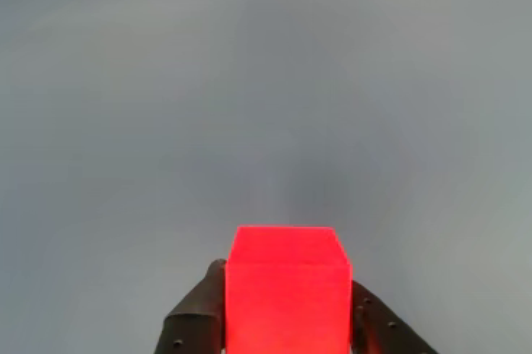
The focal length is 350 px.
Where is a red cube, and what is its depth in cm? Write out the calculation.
Pixel: (288, 304)
Opposite edges: (225, 305), (352, 308)
Apparent span = sqrt((352 - 225)**2 + (308 - 305)**2) = 127 px
True span ~ 3.7 cm
Depth = focal length * true span / apparent span = 350 * 3.7 / 127 = 10.2 cm
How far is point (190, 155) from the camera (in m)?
0.213
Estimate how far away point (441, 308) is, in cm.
20.2
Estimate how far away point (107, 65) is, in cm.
21.4
